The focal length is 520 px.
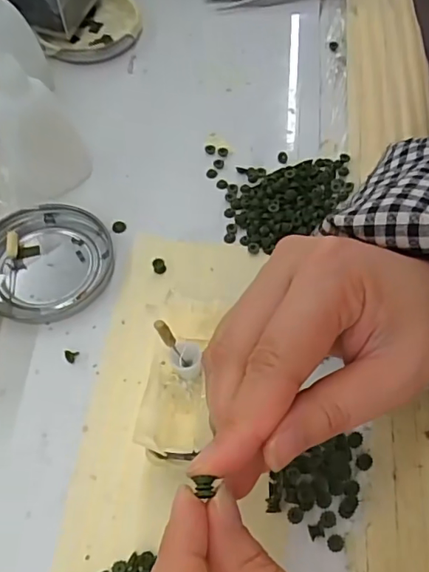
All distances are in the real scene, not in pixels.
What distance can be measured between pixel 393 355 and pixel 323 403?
3.2 cm

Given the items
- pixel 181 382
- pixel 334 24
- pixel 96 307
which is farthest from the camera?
pixel 334 24

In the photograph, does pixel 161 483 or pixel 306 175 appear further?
pixel 306 175

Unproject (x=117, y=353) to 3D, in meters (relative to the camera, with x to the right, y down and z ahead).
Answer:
(-0.052, 0.039, 0.296)

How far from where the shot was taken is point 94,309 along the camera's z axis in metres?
0.312

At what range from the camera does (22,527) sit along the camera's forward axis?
0.249m

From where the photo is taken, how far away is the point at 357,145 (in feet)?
1.183

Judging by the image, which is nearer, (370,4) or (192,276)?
(192,276)

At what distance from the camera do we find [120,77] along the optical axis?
0.431 metres

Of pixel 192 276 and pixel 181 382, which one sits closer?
pixel 181 382

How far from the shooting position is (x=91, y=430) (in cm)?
27.3

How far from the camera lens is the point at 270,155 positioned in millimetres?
374

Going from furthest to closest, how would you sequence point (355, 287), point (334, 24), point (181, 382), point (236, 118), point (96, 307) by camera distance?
point (334, 24) > point (236, 118) > point (96, 307) > point (181, 382) > point (355, 287)

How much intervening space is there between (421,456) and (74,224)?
25.0cm

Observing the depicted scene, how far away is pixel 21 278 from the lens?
329 millimetres

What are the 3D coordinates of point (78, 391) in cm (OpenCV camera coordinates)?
(-7.1, 5.8, 28.6)

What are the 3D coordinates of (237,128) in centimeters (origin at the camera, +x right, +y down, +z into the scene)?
(1.9, -10.9, 39.1)

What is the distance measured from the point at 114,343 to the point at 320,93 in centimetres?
24.5

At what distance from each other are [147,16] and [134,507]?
37.8 cm

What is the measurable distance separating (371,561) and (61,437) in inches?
6.56

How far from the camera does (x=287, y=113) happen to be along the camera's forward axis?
0.391 m

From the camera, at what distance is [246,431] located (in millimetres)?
155

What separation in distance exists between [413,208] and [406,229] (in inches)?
0.42
